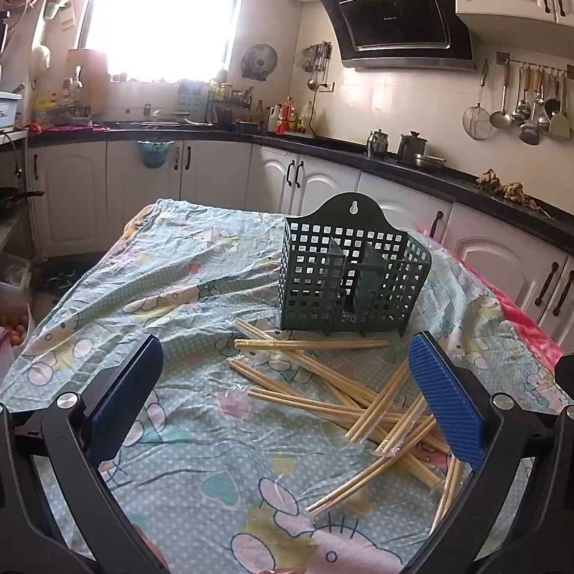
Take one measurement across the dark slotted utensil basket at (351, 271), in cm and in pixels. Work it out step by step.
Real size: about 17.3 cm
Opposite edges: (349, 330), (362, 194)
Size in the image = sqrt((362 - 349)^2 + (330 - 194)^2) = 137 px
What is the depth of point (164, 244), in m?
0.52
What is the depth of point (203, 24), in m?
1.65
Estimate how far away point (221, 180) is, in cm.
165.2
